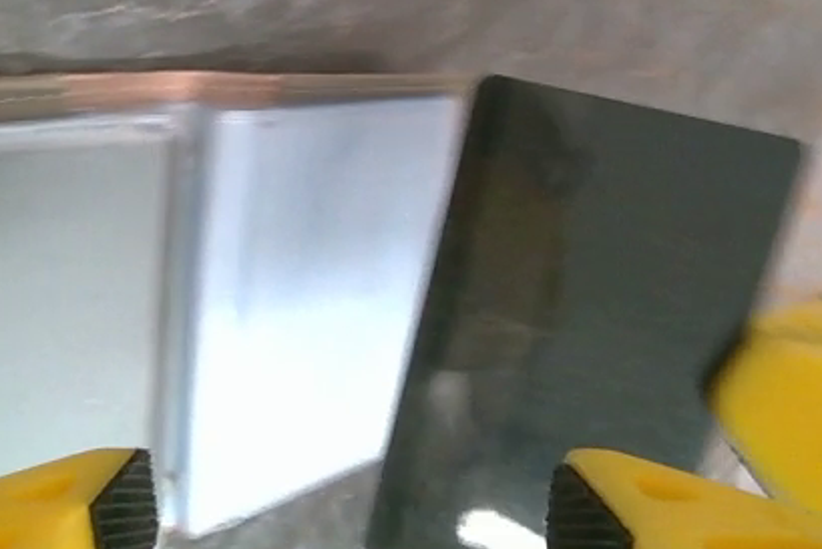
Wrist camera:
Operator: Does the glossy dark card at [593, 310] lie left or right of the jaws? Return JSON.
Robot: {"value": "right"}
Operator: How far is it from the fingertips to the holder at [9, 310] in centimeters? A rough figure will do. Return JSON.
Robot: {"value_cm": 6}
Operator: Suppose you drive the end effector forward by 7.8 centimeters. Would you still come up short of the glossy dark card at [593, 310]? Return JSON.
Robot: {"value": false}
